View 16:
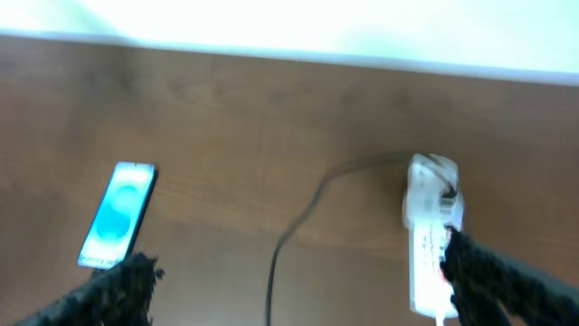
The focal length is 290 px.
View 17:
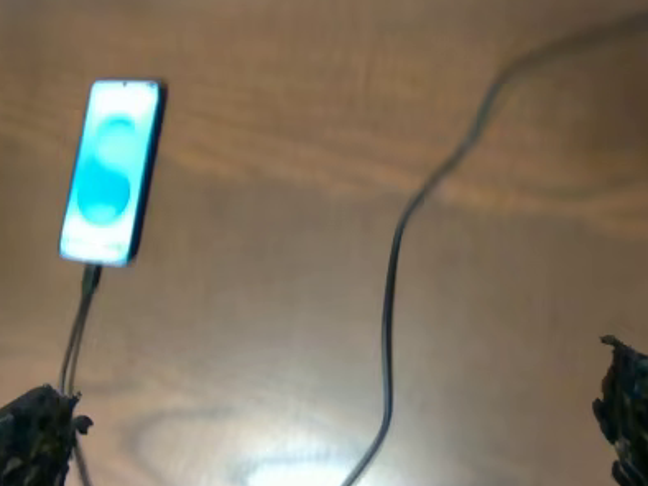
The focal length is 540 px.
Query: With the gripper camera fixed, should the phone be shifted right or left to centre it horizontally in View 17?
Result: right
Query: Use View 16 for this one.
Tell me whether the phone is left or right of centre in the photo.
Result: left
